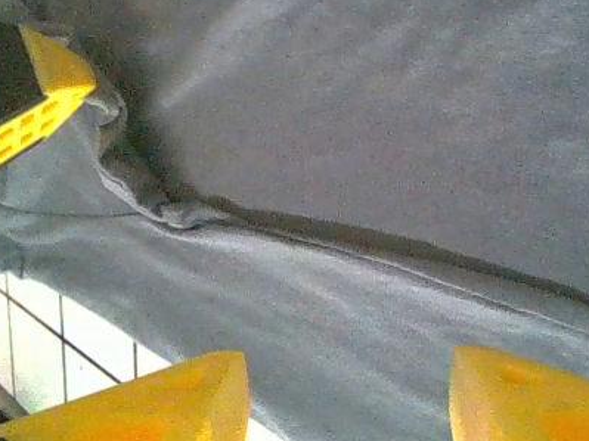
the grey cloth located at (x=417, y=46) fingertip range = 5.3 inches
